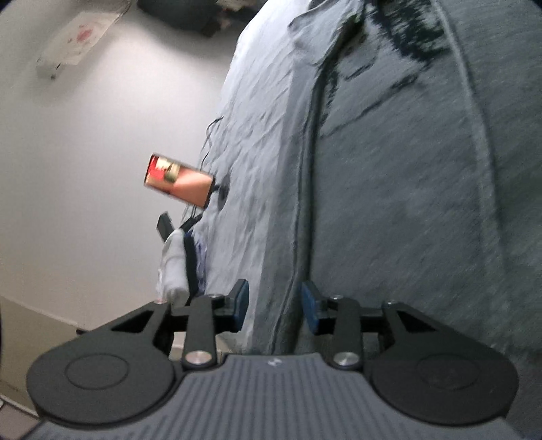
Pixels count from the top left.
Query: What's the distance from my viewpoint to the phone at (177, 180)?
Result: 46.5 cm
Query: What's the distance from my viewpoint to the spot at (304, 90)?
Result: 25.1 cm
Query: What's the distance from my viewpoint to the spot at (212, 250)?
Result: 47.6 cm
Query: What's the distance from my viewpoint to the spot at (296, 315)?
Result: 16.8 cm
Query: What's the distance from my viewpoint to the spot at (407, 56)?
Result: 13.4 cm
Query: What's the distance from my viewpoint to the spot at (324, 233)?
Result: 18.8 cm
